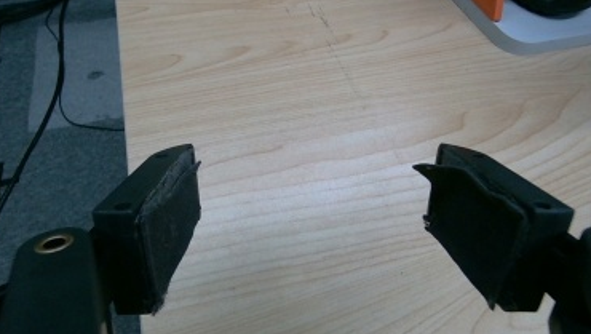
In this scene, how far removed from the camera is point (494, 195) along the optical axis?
81mm

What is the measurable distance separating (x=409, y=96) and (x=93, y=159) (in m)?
0.930

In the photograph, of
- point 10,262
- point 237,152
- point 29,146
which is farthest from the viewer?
point 29,146

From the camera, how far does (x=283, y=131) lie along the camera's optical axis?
0.221m

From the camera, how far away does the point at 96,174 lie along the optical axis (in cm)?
90.6

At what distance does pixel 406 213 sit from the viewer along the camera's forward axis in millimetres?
197

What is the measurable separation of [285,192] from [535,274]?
0.440 feet

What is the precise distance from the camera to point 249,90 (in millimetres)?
238

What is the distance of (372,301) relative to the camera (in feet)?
0.550

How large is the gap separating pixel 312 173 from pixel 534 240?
0.455 ft

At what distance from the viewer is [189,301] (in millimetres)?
159

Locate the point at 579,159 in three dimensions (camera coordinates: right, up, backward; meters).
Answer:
(0.191, 0.005, -0.234)

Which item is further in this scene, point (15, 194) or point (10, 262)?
point (15, 194)

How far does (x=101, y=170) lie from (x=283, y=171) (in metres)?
0.875

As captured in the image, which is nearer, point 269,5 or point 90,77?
point 269,5

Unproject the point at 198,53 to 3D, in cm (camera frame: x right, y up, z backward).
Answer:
(-7.0, 8.3, -25.4)

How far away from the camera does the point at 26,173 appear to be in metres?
0.891
